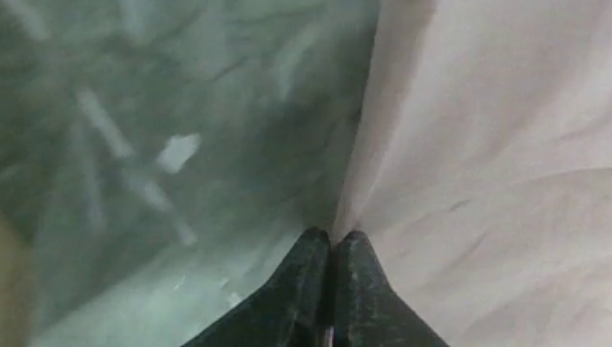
[request] What's the range from the camera to point (169, 135) in mm? Return JSON.
[reply] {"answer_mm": 149}
[request] How far away does point (370, 121) sit from the point where this was shot in mm? Return JSON.
[reply] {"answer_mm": 160}
[request] Point (107, 336) vs point (539, 288): is the first one farther from the camera? Return JSON.
[reply] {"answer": false}
[request] How far does the camera sit from point (81, 99) in mm? Return JSON.
[reply] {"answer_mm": 141}
[request] So how far away from us is point (144, 22) in this picture in mm? Return JSON.
[reply] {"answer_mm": 139}
